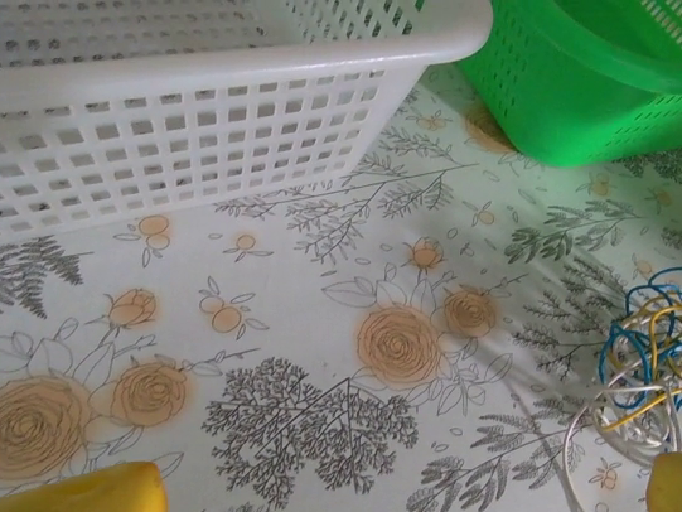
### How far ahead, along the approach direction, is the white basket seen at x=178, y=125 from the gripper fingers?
10.8 cm more.

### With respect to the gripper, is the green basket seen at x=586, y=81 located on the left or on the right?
Right.

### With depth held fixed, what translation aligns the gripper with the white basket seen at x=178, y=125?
I'd say 7.7 cm left and 5.4 cm up.

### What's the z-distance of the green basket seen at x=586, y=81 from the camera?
The depth is 23.6 cm.

